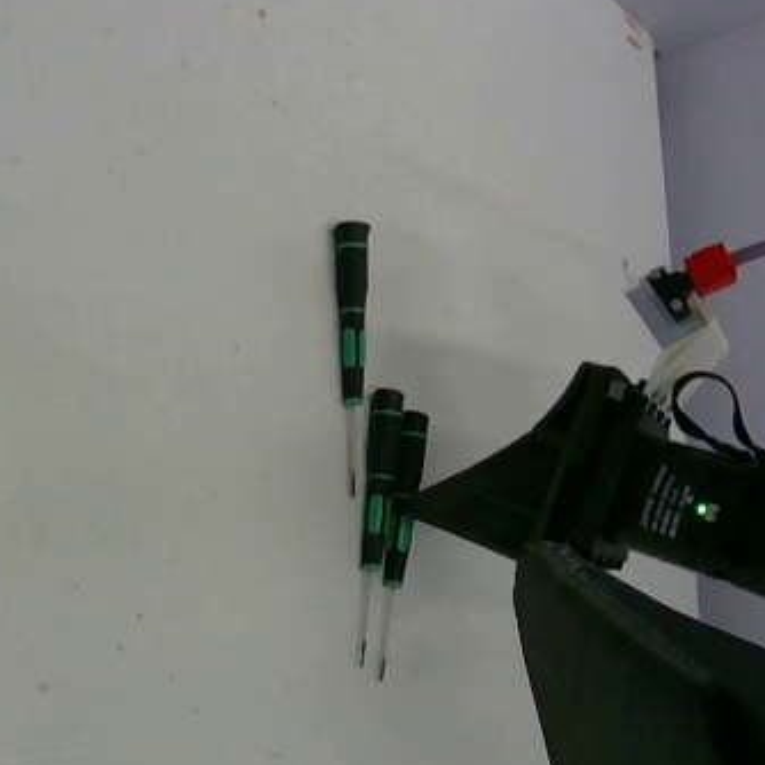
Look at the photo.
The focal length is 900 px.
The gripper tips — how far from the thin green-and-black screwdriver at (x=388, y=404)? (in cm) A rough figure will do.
34
